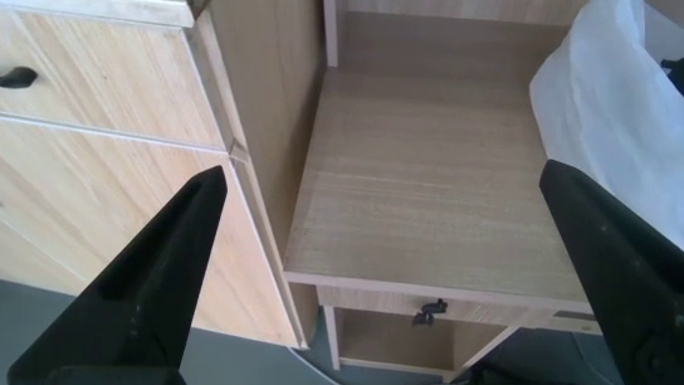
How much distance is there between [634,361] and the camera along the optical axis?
8.9cm

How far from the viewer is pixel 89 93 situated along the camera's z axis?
332 mm

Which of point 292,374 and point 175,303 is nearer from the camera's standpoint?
point 175,303

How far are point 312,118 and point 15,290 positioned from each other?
1.065 metres

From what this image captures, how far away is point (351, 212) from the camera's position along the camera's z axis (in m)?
0.448

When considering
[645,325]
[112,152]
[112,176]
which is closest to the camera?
[645,325]

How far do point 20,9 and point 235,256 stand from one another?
13.73 inches

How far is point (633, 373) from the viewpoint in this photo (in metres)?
0.090

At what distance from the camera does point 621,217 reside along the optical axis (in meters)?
0.102

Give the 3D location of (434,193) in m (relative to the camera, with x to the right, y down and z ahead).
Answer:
(0.101, 0.001, 0.464)

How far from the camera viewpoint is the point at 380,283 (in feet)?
1.334

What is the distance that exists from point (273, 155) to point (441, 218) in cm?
19.2

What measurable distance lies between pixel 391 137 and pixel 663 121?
0.264 meters

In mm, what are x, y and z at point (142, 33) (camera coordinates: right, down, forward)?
(-128, -102, 269)

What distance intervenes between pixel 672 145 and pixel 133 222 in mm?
579

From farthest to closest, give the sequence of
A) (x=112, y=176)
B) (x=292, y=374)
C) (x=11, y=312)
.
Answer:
(x=11, y=312), (x=292, y=374), (x=112, y=176)

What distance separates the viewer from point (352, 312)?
94.1 cm

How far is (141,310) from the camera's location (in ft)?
0.265

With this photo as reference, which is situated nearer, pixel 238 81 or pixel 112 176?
pixel 238 81

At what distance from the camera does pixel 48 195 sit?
1.676 feet

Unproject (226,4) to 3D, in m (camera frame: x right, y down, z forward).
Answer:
(-0.080, -0.130, 0.291)

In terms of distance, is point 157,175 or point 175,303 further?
point 157,175

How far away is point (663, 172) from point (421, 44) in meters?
0.355
